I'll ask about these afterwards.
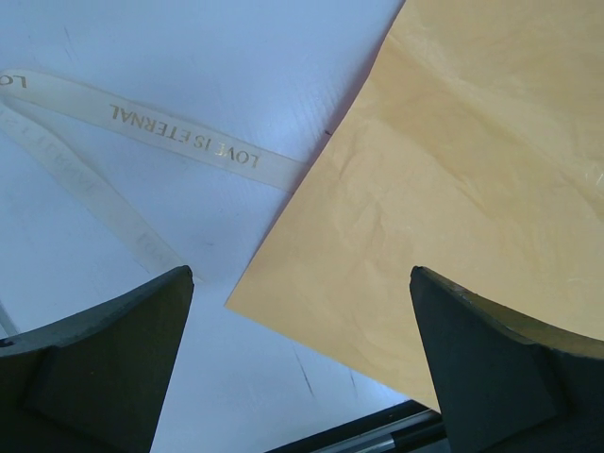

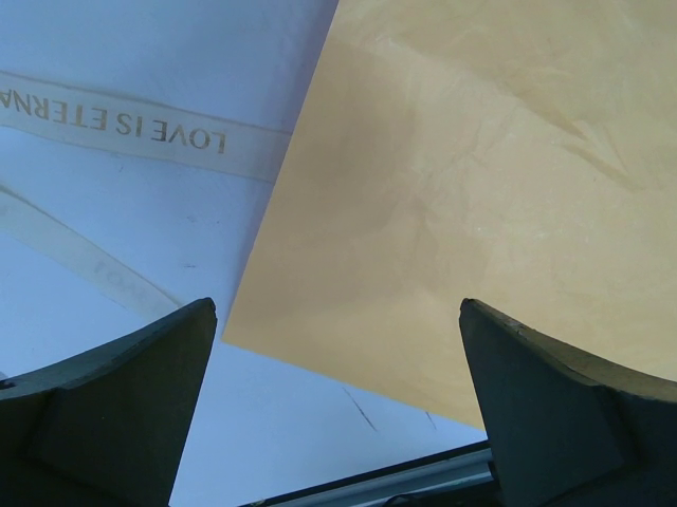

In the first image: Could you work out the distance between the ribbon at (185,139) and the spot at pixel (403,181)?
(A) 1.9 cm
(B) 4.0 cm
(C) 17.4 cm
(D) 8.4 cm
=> (C) 17.4 cm
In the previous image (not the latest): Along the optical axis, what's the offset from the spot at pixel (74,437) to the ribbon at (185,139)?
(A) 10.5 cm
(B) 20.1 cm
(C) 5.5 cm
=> (B) 20.1 cm
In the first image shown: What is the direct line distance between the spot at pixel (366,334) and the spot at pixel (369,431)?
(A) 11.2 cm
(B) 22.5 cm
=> (A) 11.2 cm
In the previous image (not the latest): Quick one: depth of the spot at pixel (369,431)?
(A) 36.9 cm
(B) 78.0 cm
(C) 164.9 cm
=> (A) 36.9 cm
